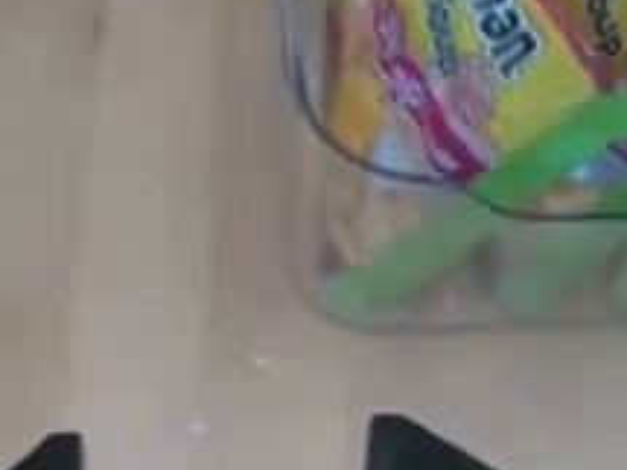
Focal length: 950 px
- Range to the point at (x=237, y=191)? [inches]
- approximately 14.0in
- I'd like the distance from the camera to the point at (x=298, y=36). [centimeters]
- approximately 39.2cm
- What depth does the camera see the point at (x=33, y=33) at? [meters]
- approximately 0.383m
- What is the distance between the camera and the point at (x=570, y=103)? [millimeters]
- approximately 265mm
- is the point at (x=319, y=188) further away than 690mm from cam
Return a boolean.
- false
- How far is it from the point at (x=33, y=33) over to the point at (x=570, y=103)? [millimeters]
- approximately 219mm
